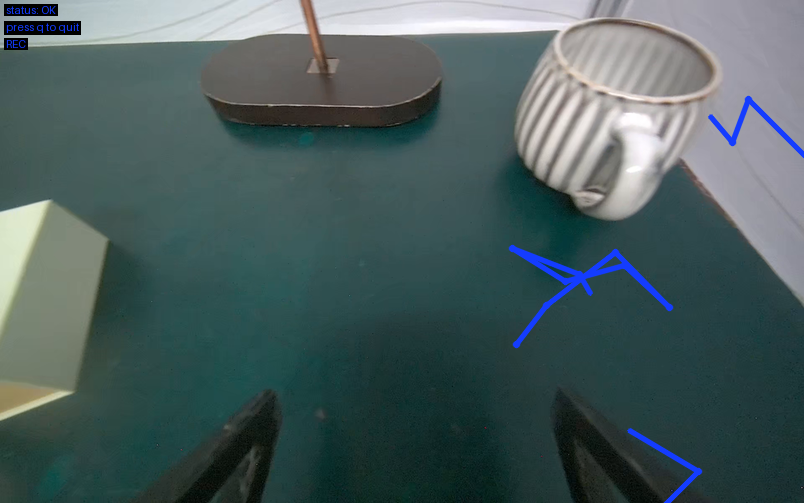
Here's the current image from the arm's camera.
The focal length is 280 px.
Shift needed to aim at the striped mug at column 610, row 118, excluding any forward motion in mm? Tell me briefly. 111 mm right and 78 mm up should do it.
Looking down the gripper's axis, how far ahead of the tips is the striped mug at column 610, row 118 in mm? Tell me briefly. About 106 mm, forward only.
